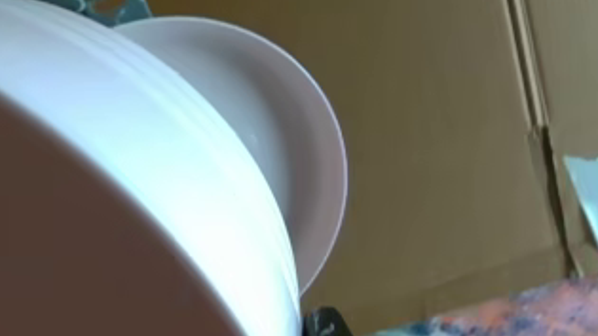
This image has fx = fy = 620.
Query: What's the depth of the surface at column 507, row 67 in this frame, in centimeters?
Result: Roughly 70.0 cm.
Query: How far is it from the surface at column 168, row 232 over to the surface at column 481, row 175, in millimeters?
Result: About 721 mm, straight-line.
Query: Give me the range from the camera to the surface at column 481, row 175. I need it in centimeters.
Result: Somewhere near 74.9 cm.
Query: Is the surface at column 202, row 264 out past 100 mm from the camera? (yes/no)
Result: no
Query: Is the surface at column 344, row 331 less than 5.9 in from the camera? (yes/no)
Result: yes
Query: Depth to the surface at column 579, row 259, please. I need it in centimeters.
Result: That's 80.1 cm.
